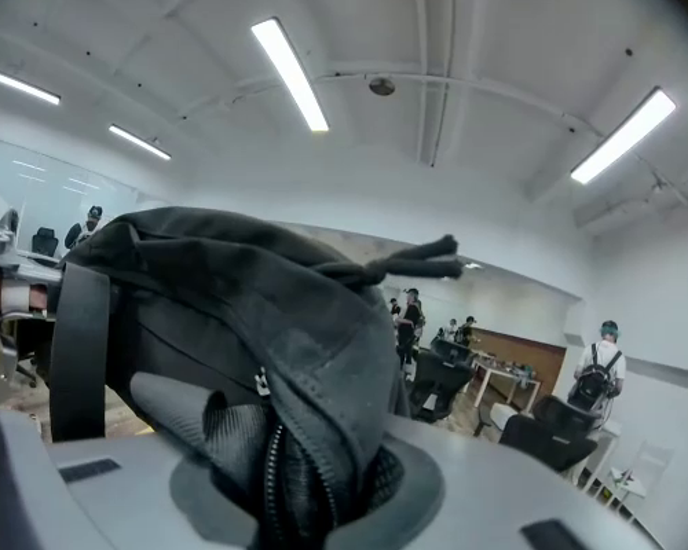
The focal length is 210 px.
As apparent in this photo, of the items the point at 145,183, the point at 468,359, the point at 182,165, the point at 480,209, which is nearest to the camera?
the point at 468,359

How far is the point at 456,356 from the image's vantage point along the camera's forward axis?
1.569m

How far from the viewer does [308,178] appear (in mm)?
3369

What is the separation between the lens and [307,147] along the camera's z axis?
3459mm

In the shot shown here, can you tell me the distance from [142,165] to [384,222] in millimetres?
5013

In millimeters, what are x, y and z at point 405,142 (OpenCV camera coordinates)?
(957, -2014, 2920)

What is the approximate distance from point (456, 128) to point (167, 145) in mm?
5524

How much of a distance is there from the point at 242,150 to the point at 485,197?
14.717 ft

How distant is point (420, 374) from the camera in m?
1.782

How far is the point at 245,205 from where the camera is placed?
3.562 metres

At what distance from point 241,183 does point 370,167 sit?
8.070ft

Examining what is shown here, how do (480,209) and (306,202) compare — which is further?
(306,202)

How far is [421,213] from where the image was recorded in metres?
2.906

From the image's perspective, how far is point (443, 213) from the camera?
9.327 feet

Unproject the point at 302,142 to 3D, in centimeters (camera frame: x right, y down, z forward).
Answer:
(-70.4, -246.1, 349.2)

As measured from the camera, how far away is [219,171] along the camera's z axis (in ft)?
12.700

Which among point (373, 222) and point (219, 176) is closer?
point (373, 222)

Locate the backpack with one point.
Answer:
[286,402]
